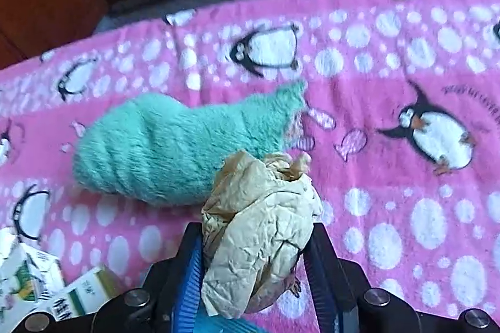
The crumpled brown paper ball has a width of 3.6 cm.
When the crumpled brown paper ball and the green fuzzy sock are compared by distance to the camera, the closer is the crumpled brown paper ball.
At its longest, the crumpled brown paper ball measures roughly 5.4 cm.
